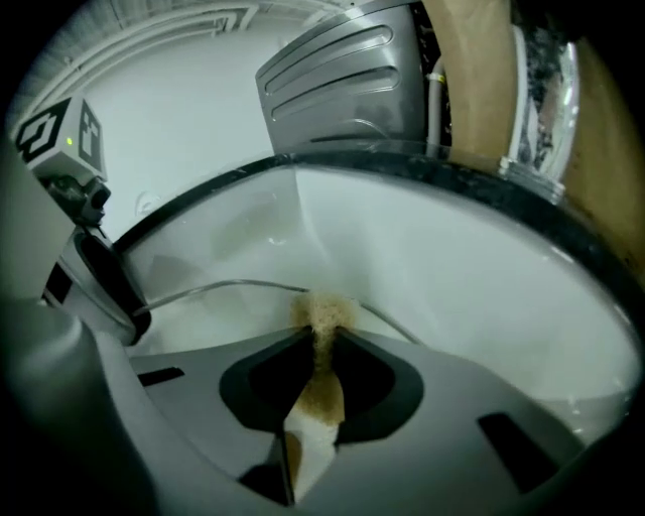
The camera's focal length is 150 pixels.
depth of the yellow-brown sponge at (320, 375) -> Roughly 103 mm from the viewpoint.
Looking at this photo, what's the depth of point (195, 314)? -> Point (195, 314) sits about 128 mm away.
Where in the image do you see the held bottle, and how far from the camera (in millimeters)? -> I don't see any held bottle in this image.
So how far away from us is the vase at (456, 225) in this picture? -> This photo doesn't show any vase.
